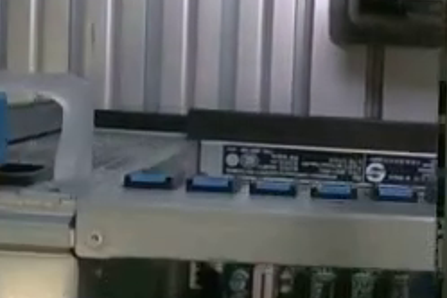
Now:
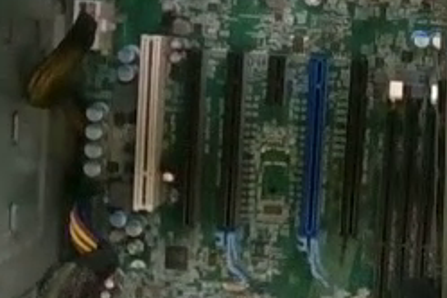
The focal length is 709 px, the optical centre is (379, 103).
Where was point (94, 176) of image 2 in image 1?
out of view
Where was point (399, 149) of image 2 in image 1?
out of view
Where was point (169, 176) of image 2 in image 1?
out of view
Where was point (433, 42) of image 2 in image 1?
out of view
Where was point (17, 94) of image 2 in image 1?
out of view
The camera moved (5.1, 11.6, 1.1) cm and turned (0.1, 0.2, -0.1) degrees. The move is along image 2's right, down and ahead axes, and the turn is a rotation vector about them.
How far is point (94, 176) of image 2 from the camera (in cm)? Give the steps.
In image 1: out of view, so can't triangulate
Depth by eye ≈ 35.5 cm
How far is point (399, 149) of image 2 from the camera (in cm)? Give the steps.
In image 1: out of view, so can't triangulate
Depth by eye ≈ 36.1 cm
